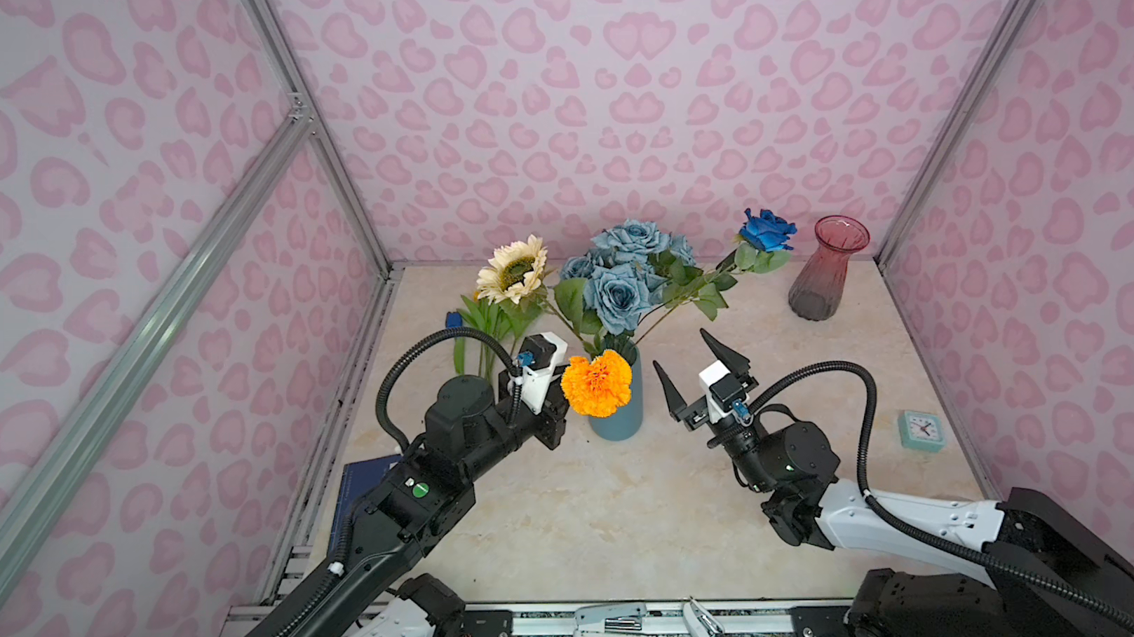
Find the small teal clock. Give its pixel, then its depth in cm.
(923, 431), 93.3 cm
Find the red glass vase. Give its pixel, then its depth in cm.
(816, 293), 107.0 cm
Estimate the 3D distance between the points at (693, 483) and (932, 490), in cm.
40.4
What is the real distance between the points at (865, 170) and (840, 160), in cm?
6.7
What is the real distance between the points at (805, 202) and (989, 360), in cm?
46.4
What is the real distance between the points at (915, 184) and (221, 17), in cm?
126.7
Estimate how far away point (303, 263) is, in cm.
97.1
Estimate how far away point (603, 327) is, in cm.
69.5
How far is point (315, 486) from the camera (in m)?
0.927
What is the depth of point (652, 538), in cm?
84.3
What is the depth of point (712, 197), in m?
1.134
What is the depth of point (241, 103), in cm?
80.4
